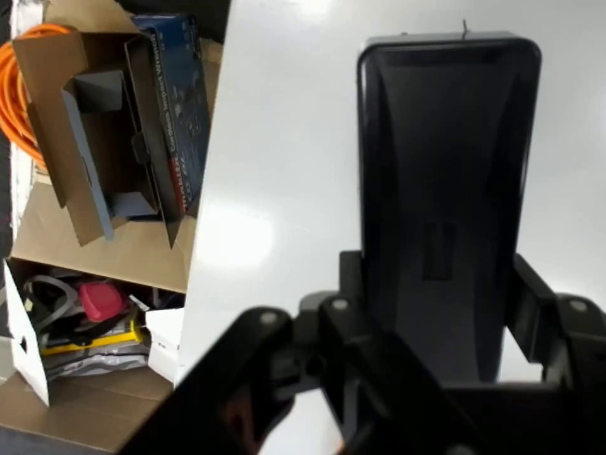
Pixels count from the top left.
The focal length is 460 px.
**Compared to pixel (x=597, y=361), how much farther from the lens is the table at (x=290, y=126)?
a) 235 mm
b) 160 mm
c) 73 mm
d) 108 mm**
b

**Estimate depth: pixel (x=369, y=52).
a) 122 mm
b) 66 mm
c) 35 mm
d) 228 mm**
a

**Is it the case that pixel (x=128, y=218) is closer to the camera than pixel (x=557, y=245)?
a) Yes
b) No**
b

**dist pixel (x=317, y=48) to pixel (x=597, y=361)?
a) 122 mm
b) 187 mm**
b

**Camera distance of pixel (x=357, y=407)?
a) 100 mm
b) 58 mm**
a

